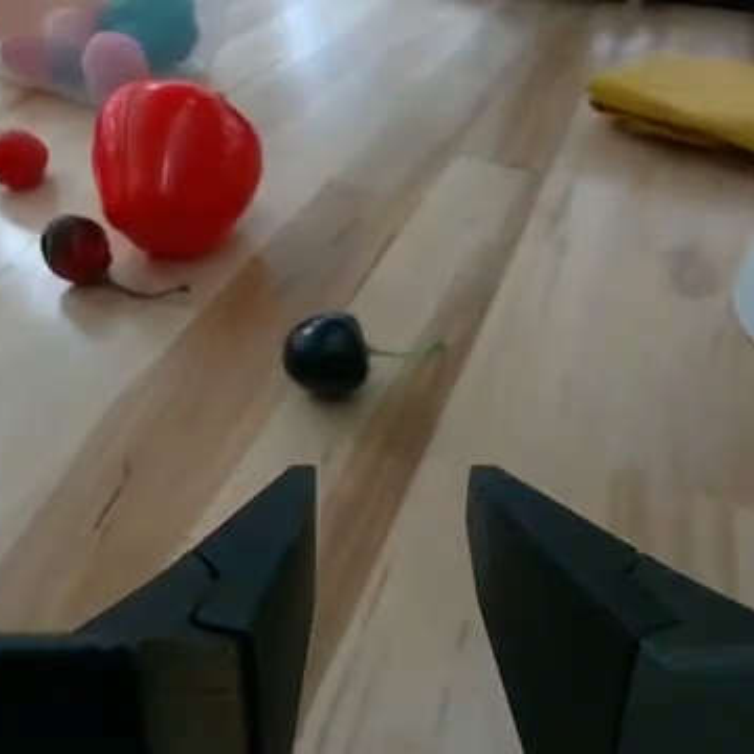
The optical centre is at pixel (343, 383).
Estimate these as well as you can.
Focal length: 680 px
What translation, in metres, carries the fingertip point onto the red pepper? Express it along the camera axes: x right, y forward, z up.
(-0.064, 0.113, 0.092)

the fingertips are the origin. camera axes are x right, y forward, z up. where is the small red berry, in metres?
(-0.142, 0.168, 0.112)

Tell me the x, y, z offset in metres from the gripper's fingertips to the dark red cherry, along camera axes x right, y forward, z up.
(-0.099, 0.117, 0.064)

